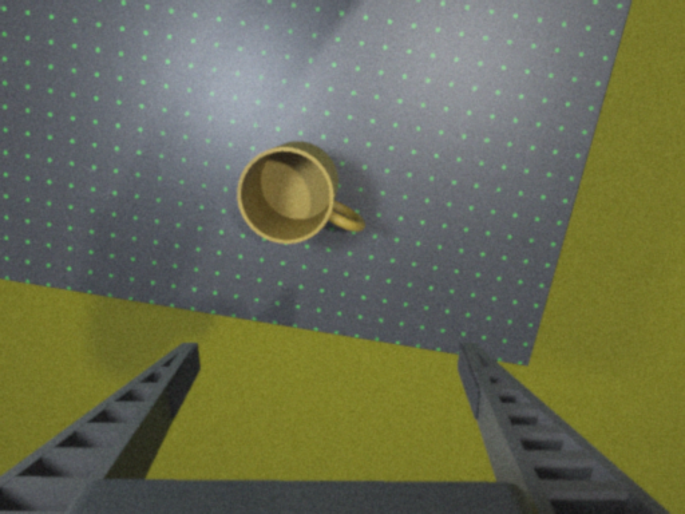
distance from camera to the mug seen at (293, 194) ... 55.4 cm.
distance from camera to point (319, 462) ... 156.1 cm.
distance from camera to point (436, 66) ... 51.9 cm.
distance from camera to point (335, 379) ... 148.7 cm.
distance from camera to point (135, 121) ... 54.3 cm.
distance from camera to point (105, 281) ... 59.2 cm.
